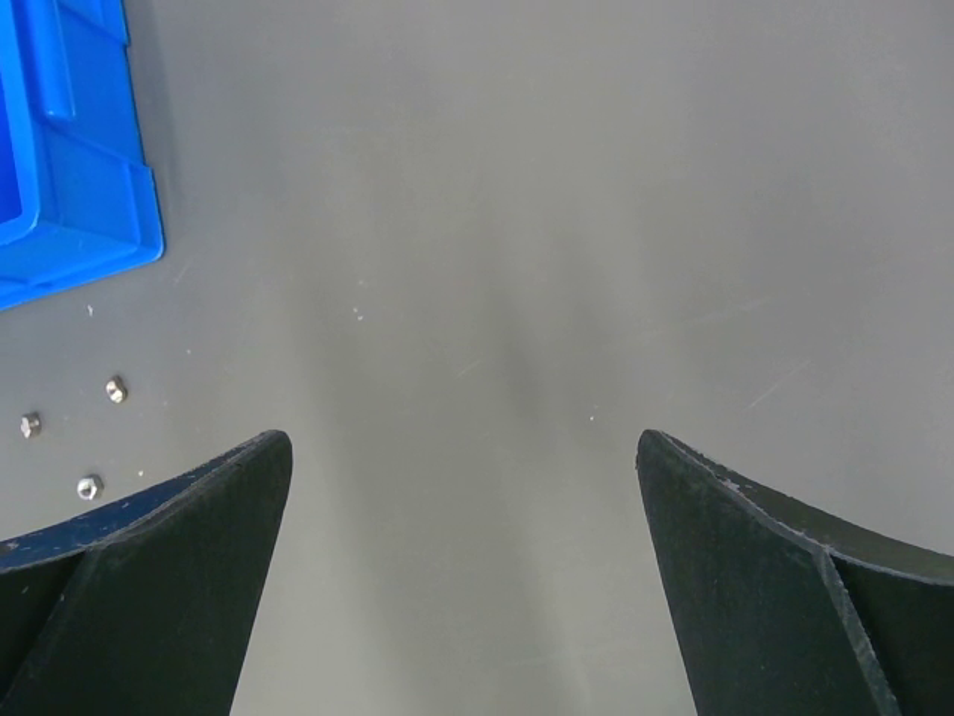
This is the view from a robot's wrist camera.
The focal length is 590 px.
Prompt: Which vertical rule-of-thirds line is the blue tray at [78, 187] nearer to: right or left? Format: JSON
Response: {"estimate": "left"}

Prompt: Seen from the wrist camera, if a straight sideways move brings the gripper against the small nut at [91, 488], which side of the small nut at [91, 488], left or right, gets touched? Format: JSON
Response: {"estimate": "right"}

